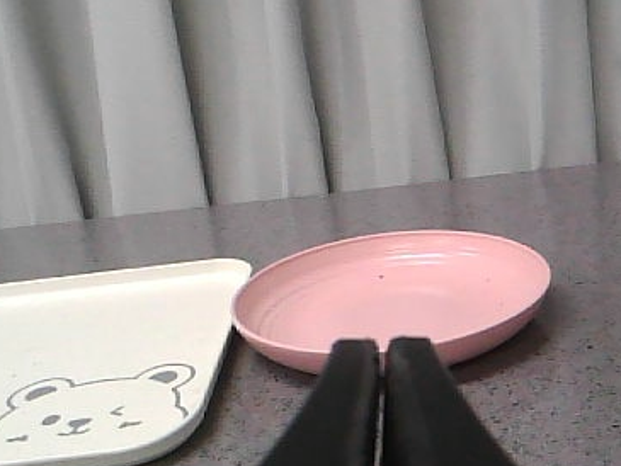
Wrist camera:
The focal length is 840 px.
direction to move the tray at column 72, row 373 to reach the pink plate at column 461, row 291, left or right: right
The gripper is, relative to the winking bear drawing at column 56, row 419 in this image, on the right.
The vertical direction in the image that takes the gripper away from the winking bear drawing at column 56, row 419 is up.
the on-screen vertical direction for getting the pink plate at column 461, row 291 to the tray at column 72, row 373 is down
